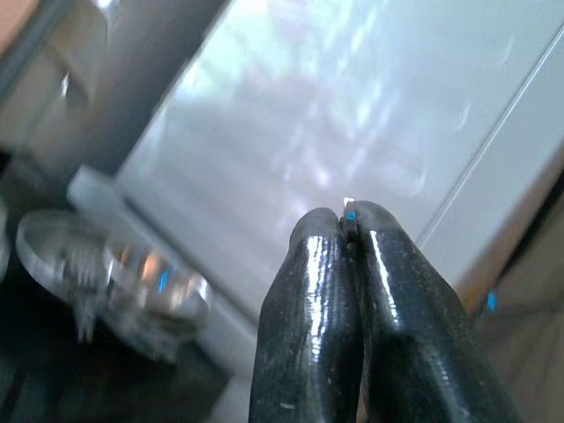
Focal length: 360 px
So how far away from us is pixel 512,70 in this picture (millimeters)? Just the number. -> 412
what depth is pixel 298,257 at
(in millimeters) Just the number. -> 69
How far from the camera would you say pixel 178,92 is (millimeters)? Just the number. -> 615
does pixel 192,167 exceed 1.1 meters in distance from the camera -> no
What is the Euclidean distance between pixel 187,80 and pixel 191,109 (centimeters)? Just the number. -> 6.3
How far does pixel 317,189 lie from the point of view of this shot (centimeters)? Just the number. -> 46.6
